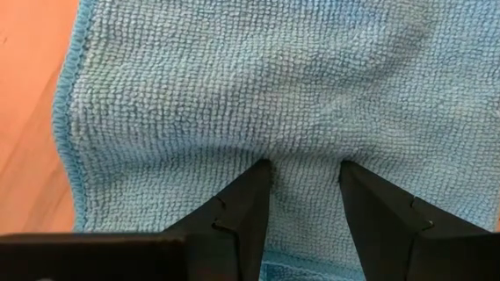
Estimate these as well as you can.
Vertical misalignment, gripper frame, to the blue cloth at (307, 66): how much and which way, in centimetres? Answer: up: 4.1
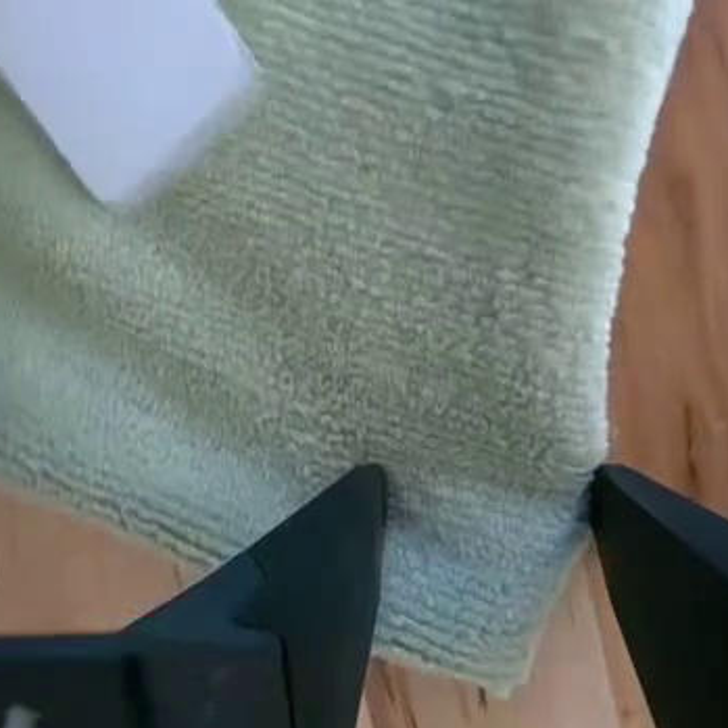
Vertical misalignment, gripper frame, to the small white label at (126, 71): how much and which way, in centimetres? Answer: up: 6.4
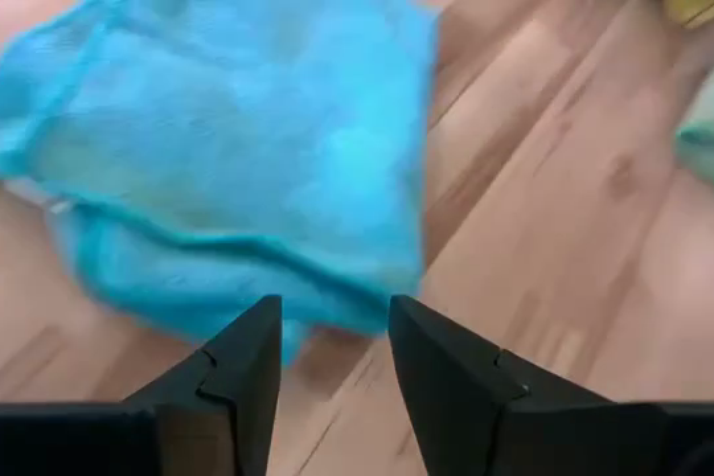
Vertical misalignment, gripper frame, to the green towel at (701, 130): how much and which way, in centimetres? Answer: up: 3.0
